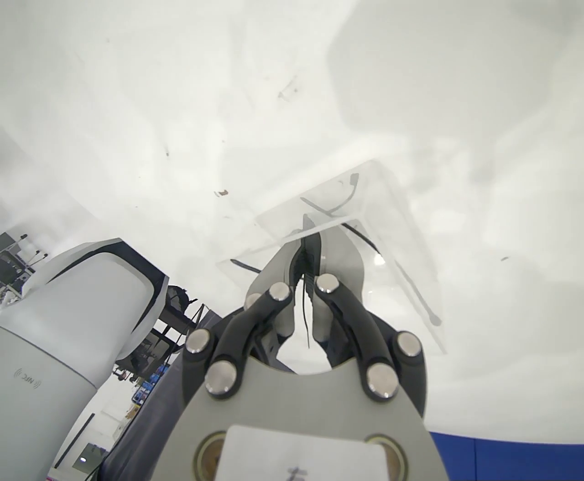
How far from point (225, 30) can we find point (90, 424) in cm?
697.8

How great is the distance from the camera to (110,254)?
43.0 centimetres

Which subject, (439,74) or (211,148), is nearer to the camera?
(439,74)

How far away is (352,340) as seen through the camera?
0.227 feet

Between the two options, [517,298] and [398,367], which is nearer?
[398,367]

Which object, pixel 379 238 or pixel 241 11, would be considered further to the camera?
pixel 379 238

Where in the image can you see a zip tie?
(302, 310)

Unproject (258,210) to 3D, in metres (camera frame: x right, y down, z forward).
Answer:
(-0.023, -0.013, 0.136)

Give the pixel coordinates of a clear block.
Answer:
(365,219)

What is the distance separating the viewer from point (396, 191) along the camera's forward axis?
97 millimetres

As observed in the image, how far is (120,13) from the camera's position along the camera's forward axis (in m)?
0.089

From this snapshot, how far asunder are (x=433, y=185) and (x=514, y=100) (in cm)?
3.6

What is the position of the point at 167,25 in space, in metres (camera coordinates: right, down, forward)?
(-0.056, -0.089, 0.086)

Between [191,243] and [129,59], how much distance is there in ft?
0.439

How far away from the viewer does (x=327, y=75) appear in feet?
0.260

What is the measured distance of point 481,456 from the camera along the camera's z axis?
316mm

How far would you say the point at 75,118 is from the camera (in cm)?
14.5

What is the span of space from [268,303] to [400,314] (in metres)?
0.113

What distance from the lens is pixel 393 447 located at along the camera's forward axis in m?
0.045
